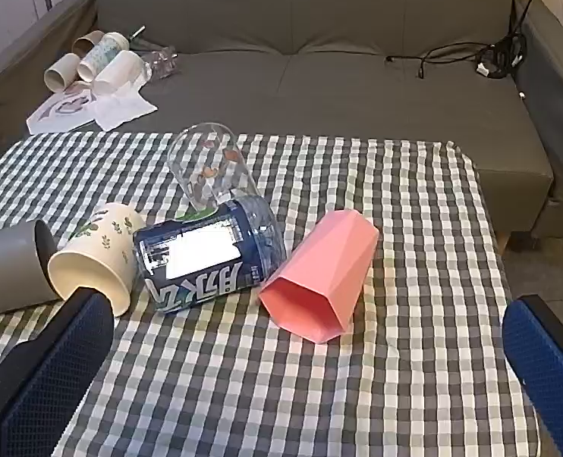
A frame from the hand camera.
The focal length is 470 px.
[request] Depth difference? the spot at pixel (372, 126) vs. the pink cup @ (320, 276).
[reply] About 58.6 cm further away.
